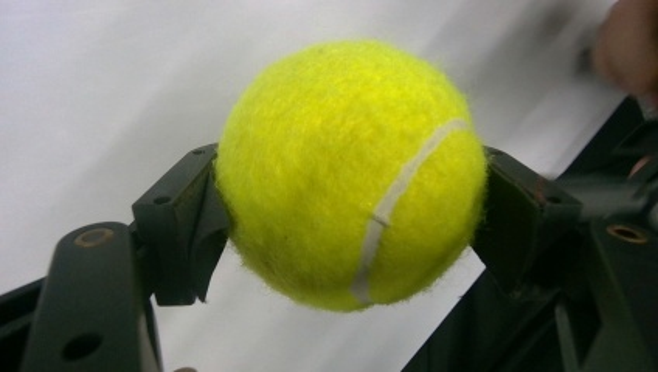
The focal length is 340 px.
1. what depth is the surface at (103, 278) at
[A] 4 cm
[B] 6 cm
[B]
2. Is the camera closer to the surface at (377, 290) than to the surface at (134, 101)?
[A] Yes
[B] No
[A]
3. I want to know how far the surface at (235, 151) is from the camera.
[A] 13 cm
[B] 5 cm
[C] 8 cm
[D] 21 cm
[C]
4. Camera-to-ball at pixel (351, 175) range?
[A] 4 cm
[B] 14 cm
[C] 7 cm
[D] 2 cm
[C]
5. Are the camera and the surface at (24, 327) more than 3 cm apart?
[A] Yes
[B] No
[A]
6. Where along the depth axis is the surface at (509, 89), counting from the camera?
[A] 20 cm
[B] 6 cm
[C] 3 cm
[D] 11 cm
[A]
7. Depth of the surface at (275, 175) from the viewer?
[A] 3 cm
[B] 5 cm
[C] 7 cm
[C]
